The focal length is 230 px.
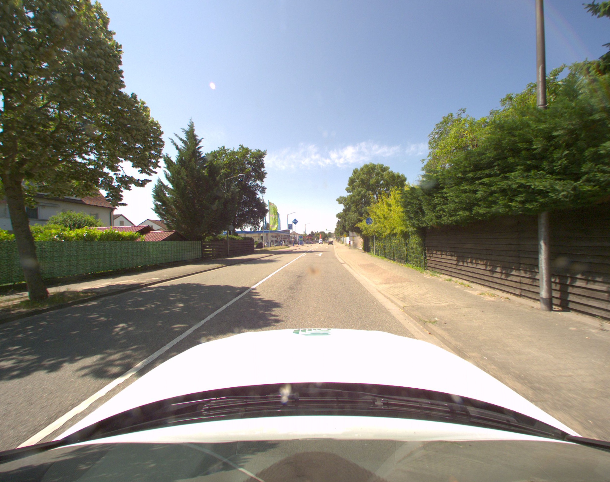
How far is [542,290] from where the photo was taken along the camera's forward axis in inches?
169

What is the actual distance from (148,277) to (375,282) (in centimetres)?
1040

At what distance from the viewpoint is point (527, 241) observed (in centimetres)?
495

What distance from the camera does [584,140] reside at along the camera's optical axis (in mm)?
3130

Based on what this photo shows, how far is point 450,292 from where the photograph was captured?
19.5 ft

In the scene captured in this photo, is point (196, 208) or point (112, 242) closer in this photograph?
point (112, 242)

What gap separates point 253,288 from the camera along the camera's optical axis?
8048mm

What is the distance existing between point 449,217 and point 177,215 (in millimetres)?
16981

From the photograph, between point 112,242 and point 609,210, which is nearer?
point 609,210

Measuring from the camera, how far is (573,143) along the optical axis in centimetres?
319

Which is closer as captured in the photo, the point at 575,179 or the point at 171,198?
the point at 575,179

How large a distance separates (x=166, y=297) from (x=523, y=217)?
371 inches

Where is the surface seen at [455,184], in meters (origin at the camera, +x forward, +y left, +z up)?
(6.24, -4.05, 1.51)

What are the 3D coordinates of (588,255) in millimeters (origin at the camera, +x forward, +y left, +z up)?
(3806, -4693, -236)

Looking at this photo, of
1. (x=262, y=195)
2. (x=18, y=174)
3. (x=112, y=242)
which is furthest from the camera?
(x=262, y=195)

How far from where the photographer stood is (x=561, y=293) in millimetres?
4277

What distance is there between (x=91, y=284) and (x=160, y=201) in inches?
327

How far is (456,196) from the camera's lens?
580 centimetres

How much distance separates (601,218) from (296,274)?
924 centimetres

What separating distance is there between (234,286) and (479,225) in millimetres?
7995

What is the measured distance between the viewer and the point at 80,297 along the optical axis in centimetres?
712

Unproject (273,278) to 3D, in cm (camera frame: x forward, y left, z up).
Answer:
(1017, 136, -159)

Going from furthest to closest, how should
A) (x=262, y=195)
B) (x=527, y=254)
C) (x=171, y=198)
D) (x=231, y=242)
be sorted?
(x=262, y=195), (x=231, y=242), (x=171, y=198), (x=527, y=254)
